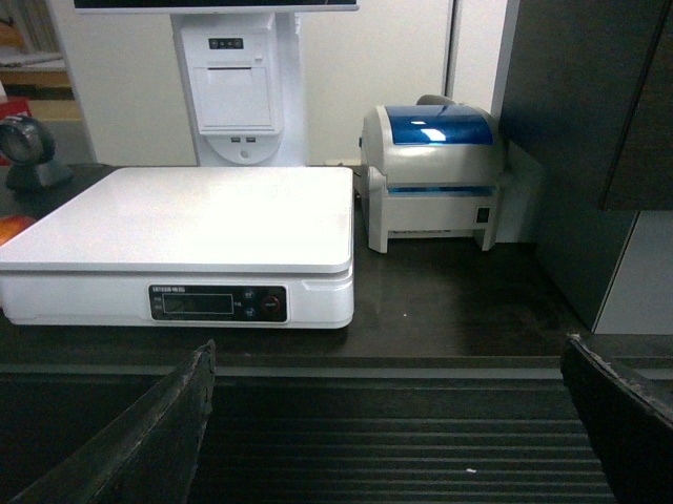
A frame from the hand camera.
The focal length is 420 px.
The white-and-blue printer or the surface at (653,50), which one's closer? The surface at (653,50)
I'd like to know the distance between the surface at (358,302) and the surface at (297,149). 0.331 metres
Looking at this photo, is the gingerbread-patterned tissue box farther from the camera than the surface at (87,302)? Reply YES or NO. I'd need a view that shows the gingerbread-patterned tissue box, and this one doesn't.
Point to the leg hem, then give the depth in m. I can't answer that: there isn't a leg hem in the photo.
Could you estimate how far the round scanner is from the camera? 0.767 metres
